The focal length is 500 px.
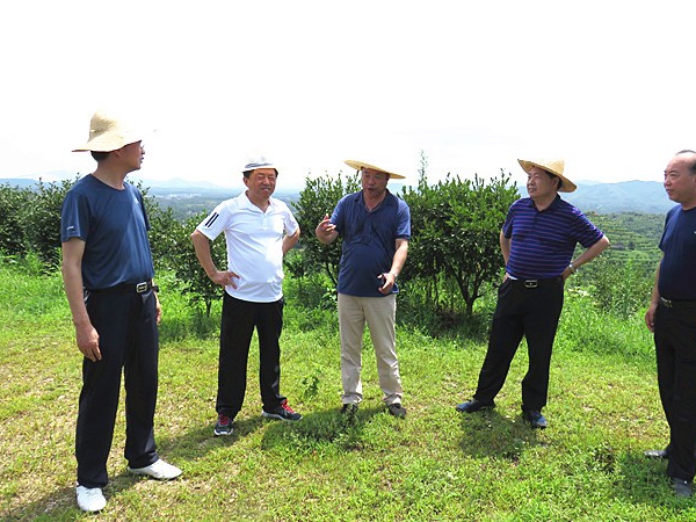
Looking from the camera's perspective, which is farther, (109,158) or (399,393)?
(399,393)

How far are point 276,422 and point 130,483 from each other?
110cm

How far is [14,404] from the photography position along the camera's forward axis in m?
4.49

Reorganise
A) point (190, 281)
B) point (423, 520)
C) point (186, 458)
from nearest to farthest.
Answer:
point (423, 520), point (186, 458), point (190, 281)

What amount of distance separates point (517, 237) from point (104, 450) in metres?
3.20

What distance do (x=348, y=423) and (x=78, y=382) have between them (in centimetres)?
285

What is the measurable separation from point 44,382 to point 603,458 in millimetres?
5046

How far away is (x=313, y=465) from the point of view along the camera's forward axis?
340 centimetres

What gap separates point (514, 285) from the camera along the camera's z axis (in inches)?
151

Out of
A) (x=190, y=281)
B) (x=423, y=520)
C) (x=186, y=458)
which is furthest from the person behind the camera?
(x=190, y=281)

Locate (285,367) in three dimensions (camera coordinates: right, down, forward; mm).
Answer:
(-655, 1135, 5343)

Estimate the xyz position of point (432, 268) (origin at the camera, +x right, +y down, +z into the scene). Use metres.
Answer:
(1.16, 0.10, 6.76)

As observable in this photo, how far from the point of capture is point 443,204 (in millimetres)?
6643

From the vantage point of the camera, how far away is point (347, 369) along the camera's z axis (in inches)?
161

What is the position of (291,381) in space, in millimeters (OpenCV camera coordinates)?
(-549, 1188, 4942)

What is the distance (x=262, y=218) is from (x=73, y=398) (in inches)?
102

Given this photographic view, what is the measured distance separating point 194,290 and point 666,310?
5540 mm

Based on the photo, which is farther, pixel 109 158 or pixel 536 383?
pixel 536 383

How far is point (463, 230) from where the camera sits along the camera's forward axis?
246 inches

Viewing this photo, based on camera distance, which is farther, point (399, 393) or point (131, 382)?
point (399, 393)

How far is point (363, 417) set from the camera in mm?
4050

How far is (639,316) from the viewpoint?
768 centimetres

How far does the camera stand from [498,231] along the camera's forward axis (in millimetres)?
6144
